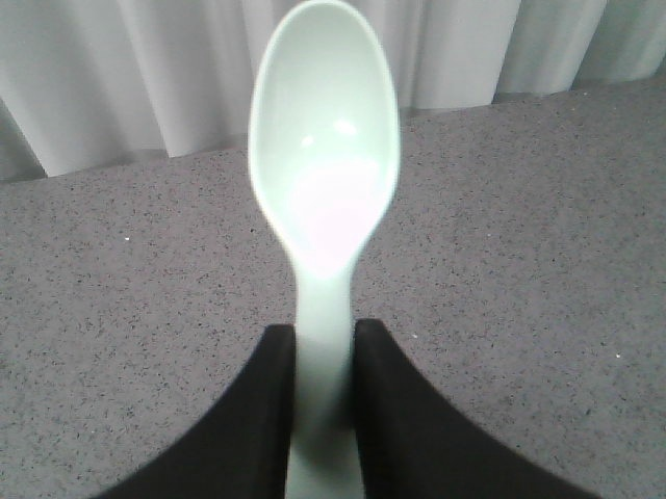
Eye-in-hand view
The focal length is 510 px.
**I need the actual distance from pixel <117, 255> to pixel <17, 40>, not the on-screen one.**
The distance is about 0.238 meters.

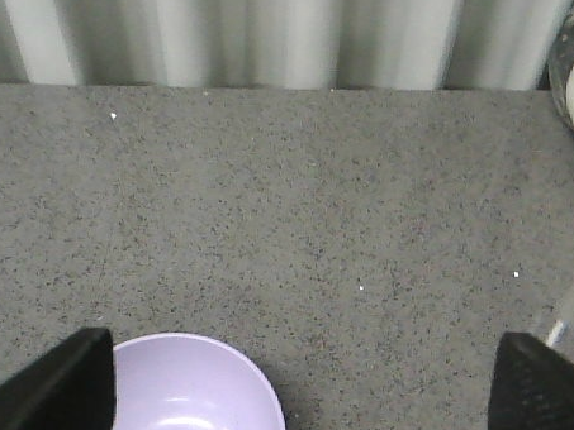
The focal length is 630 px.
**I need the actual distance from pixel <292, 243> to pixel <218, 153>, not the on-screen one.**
The distance is about 0.128 meters.

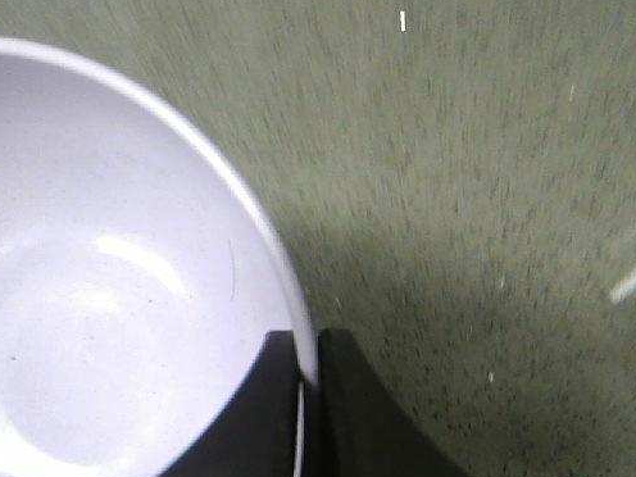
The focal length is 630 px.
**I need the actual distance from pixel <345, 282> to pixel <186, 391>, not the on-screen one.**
The distance is about 0.205 meters.

